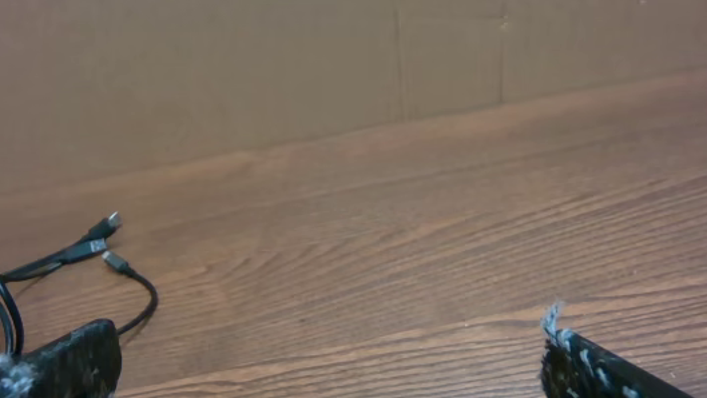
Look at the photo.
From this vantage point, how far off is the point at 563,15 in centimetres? 59.2
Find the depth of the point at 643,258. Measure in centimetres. 33.8
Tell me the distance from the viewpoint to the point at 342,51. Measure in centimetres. 57.0
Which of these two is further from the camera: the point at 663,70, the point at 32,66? point at 663,70
